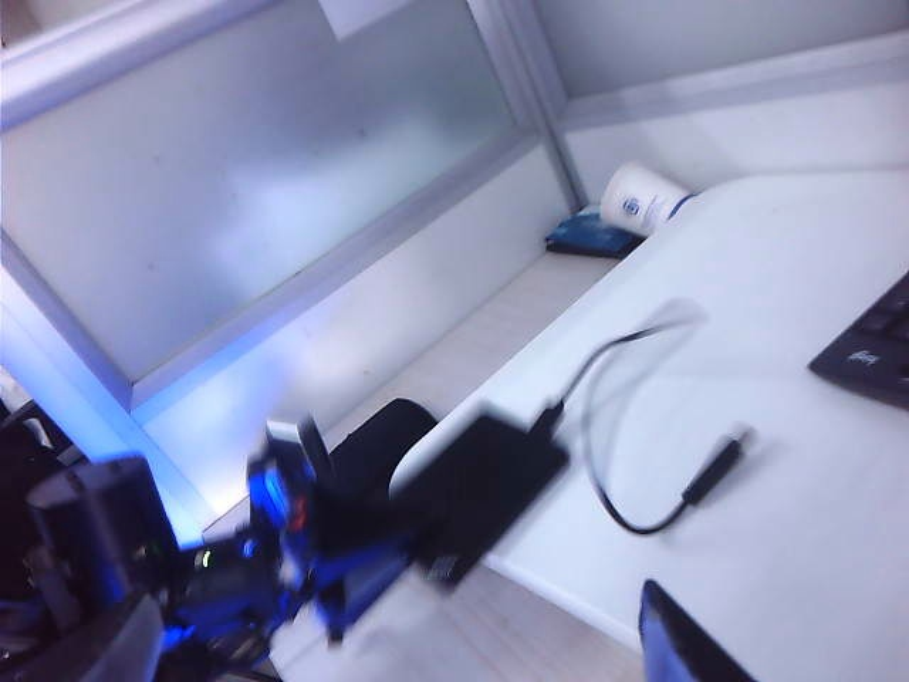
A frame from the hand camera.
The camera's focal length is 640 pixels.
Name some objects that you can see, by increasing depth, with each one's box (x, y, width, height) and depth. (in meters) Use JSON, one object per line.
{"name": "black keyboard", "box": [810, 273, 99, 135], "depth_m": 0.355}
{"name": "black usb cable", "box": [530, 324, 221, 212], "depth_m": 0.360}
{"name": "white paper cup", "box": [599, 162, 93, 75], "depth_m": 0.695}
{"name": "blue tissue pack", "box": [545, 210, 98, 49], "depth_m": 0.794}

